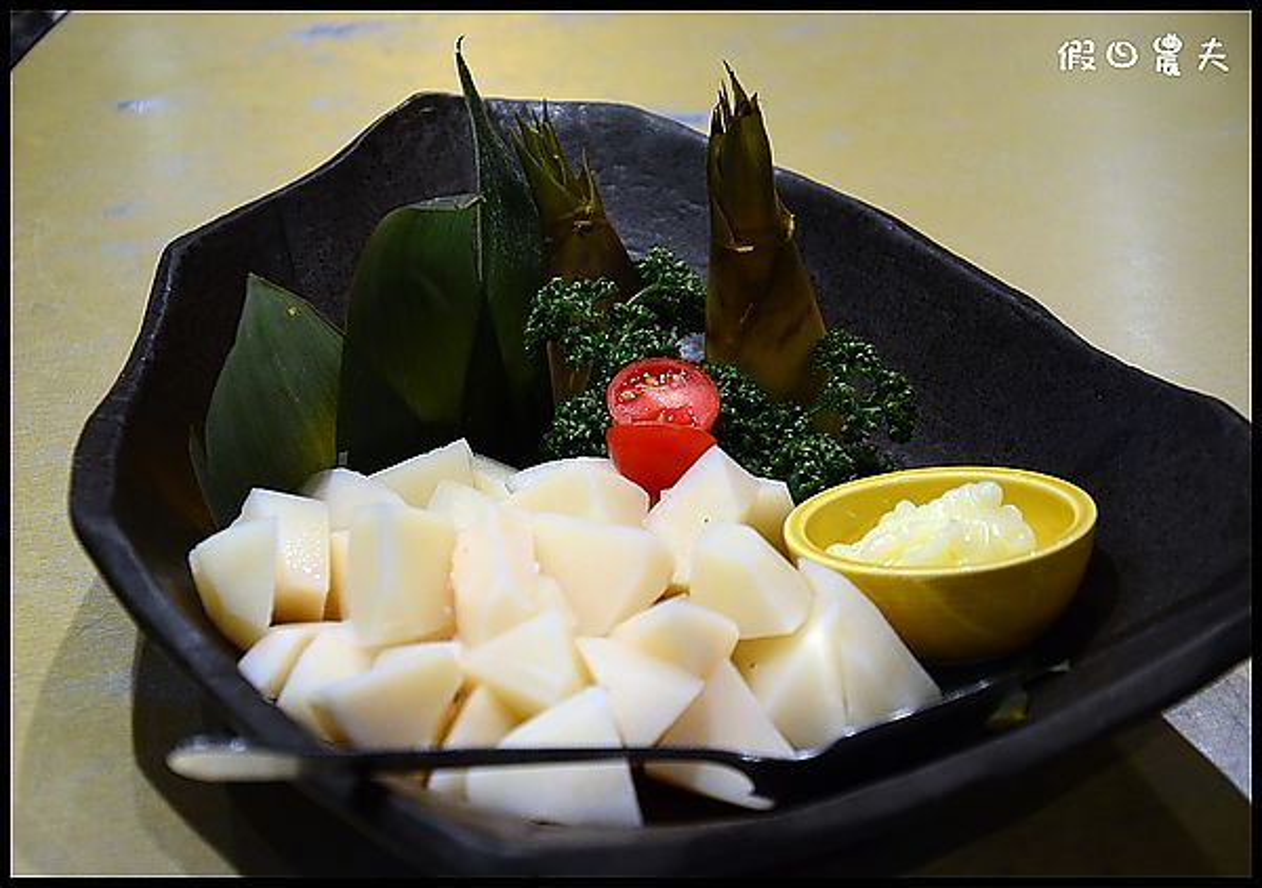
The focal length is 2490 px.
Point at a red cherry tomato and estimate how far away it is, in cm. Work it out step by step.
Location: (663, 394)
Edges: (606, 390), (718, 398)
Span in the image = √((718 - 606)² + (398 - 390)²) = 112 px
True span ≈ 2.9 cm
Depth = focal length × true span / span in the image = 2490 × 2.9 / 112 = 64.5 cm
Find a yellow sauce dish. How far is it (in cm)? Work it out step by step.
Location: (958, 588)
Edges: (785, 537), (1084, 573)
Span in the image = √((1084 - 785)² + (573 - 537)²) = 301 px
True span ≈ 7.0 cm
Depth = focal length × true span / span in the image = 2490 × 7.0 / 301 = 57.9 cm
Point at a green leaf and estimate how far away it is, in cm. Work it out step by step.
Location: (507, 276)
Edges: (457, 45), (528, 457)
Span in the image = √((528 - 457)² + (457 - 45)²) = 418 px
True span ≈ 11.4 cm
Depth = focal length × true span / span in the image = 2490 × 11.4 / 418 = 67.9 cm
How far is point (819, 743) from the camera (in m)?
0.55
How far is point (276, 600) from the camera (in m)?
0.58
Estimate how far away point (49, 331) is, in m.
0.79
